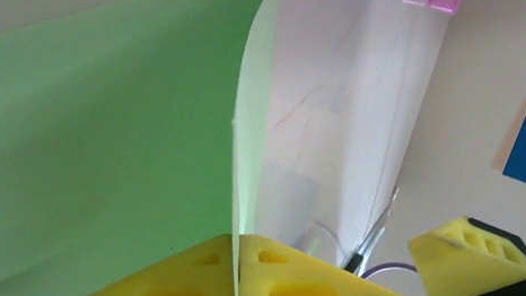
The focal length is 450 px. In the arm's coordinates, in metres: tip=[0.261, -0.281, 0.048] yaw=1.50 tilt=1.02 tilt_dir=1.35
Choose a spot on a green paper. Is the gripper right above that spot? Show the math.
Green paper: at (91, 116)
Where the gripper would land: (126, 200)
Gap right in the image ≈ -0.004 m
Gap up in the image ≈ 0.028 m
Image right, in the arm's axes = (cos(yaw), sin(yaw)) = (cos(1.50), sin(1.50)) = (0.071, 0.997)
Image up, in the arm's axes = (-sin(yaw), cos(yaw)) = (-0.997, 0.071)
Move = gap right * image right + gap up * image up = -0.004 * (0.071, 0.997) + 0.028 * (-0.997, 0.071) = (-0.028, -0.002) m
Goal = tip + move = (0.261, -0.281) + (-0.028, -0.002) = (0.233, -0.283) m
Distance to move = sqrt((-0.028)^2 + (-0.002)^2) = 0.028 m
Lined up (within 0.02 m)? 0.028 >= 0.02, so no
